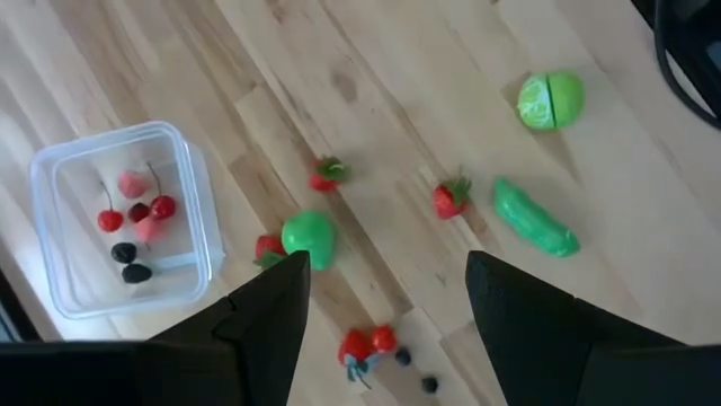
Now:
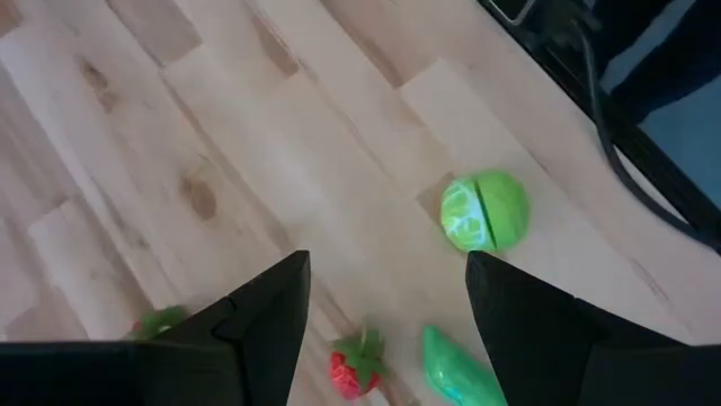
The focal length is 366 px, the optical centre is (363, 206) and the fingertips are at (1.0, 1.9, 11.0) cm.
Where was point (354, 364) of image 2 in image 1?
[451, 193]
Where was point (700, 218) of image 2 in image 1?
out of view
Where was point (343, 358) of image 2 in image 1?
[444, 188]
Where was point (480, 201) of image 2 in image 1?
[549, 91]
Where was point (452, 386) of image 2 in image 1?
[512, 212]
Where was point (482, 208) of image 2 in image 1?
[549, 97]
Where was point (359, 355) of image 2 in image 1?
[454, 189]
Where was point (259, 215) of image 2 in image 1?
[387, 100]
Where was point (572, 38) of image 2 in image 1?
out of view
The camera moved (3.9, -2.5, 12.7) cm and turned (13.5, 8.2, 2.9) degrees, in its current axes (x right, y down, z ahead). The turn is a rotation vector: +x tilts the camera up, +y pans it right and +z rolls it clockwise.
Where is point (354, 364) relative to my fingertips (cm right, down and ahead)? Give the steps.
Match in image 1: (451, 193)
Lens distortion: small
Without the rotation = (451, 193) rotated by (-13.5, -8.2, -2.9) degrees = (399, 276)
Disparity in y = 276 - 364 = -88 px
Pixels from centre = 276 - 206 = 70 px
Depth = (focal length * move down - pixels from centre * move ahead) / disparity = (366 * (-2.5) - 70 * 12.7) / (-88) = (-915 - 889) / (-88) = -1804 / (-88) = 20.5 cm
Right of the camera = (x - centre x) * depth / focal length = (354 - 363) * 20.5 / 366 = -0.5 cm
Down from the camera = (y - centre y) * depth / focal length = (364 - 206) * 20.5 / 366 = 8.8 cm
Offset = (right, down, depth) - fingertips = (-0.5, 8.8, 20.5) - (1.0, 1.9, 11.0) = (-1.5, 6.9, 9.5) cm
Between the fingers? no
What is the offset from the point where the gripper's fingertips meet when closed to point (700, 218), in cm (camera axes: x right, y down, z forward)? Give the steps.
Match in image 1: out of view, so can't triangulate
Depth ~ 24.4 cm
Right of the camera ~ 22.8 cm
Down from the camera ~ 0.8 cm
Offset = (right, down, depth) - fingertips = (22.8, 0.8, 24.4) - (1.0, 1.9, 11.0) = (21.8, -1.1, 13.4) cm
Between the fingers? no
